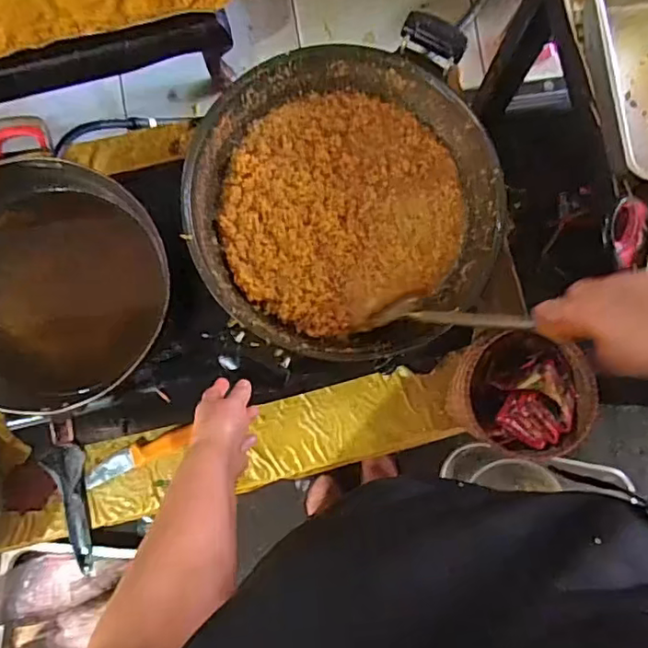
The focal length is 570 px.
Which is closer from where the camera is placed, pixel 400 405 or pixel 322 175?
pixel 322 175

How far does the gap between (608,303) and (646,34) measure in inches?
19.44

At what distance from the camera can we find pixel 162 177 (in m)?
0.947

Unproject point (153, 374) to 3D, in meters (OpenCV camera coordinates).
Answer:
(-0.243, 0.071, 0.810)

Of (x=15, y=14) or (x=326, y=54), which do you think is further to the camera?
(x=326, y=54)

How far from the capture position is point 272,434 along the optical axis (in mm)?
917

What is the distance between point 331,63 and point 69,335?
497mm

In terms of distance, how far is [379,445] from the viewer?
3.120 feet

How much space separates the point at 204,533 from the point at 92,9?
0.614 m

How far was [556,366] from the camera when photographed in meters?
0.871

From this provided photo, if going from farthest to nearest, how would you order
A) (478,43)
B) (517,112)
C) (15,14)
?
(478,43), (517,112), (15,14)

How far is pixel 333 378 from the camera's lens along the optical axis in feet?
2.966

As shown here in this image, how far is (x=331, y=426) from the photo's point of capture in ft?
3.026

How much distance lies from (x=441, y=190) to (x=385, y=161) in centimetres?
8.6

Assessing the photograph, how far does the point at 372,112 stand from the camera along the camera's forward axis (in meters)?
0.777

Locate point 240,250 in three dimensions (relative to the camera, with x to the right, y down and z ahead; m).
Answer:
(-0.110, -0.096, 0.748)

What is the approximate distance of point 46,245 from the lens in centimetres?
77.7

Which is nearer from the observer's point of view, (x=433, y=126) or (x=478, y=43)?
(x=433, y=126)

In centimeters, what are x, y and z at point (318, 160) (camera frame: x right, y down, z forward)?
(-0.7, -22.1, 76.8)

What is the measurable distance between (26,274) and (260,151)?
358mm

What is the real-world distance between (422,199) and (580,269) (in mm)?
453

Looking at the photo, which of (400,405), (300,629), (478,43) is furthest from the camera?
(478,43)

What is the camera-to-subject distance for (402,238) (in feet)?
2.538
